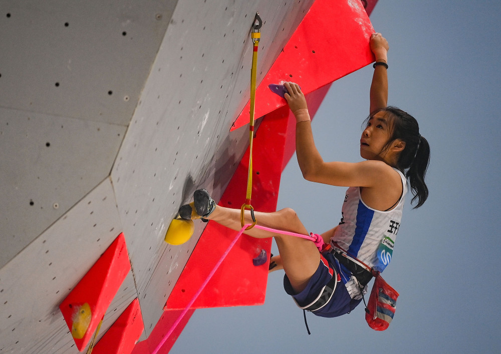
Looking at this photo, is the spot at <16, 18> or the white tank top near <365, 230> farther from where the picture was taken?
the white tank top near <365, 230>

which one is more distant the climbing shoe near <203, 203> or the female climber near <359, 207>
the female climber

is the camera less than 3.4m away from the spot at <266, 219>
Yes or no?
yes

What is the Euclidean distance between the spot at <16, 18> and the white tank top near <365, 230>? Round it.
about 1.7m

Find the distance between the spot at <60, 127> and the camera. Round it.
about 1.8m

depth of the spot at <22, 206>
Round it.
about 1.8m

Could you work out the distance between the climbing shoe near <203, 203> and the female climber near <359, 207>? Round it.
about 0.8m

